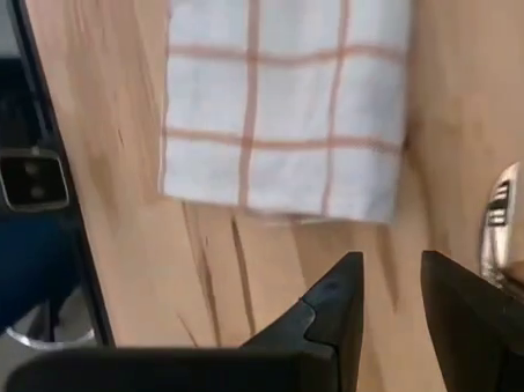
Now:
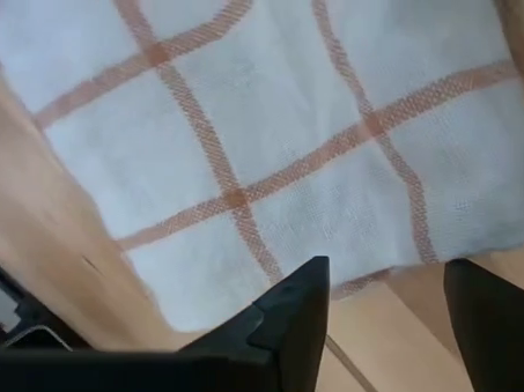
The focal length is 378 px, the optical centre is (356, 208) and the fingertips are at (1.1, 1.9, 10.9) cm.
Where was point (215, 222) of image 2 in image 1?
[231, 148]
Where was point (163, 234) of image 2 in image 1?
[199, 138]
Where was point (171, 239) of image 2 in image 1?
[201, 144]
